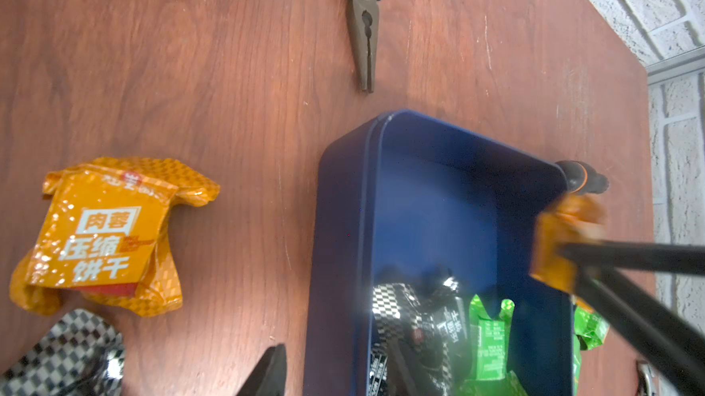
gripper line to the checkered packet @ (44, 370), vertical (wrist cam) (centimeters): down by 0.7
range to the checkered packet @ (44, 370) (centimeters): 9.6
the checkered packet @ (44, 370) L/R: left
